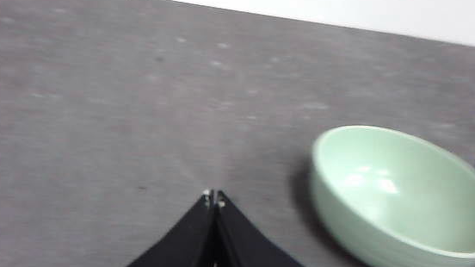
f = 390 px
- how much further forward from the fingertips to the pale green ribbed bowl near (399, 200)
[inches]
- 7.3in more.
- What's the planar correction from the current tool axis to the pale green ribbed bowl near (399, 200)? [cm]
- Shift 15.7cm right and 10.5cm down.
